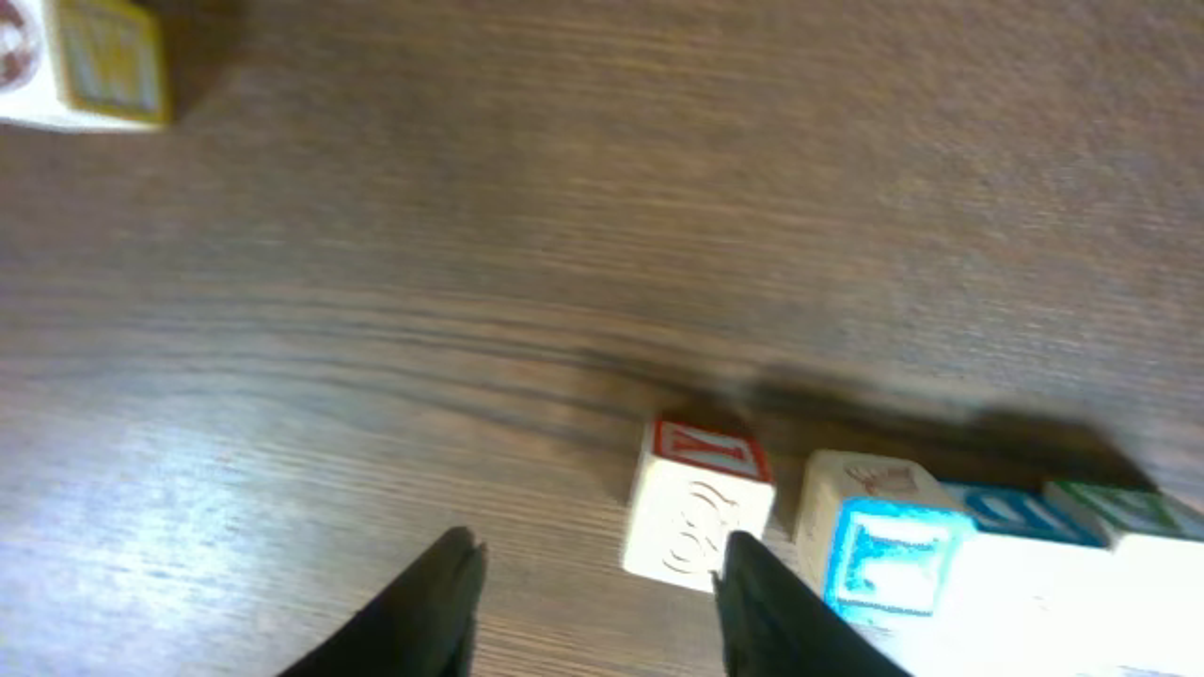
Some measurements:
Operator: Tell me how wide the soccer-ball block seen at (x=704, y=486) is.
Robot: About 3.1 cm.
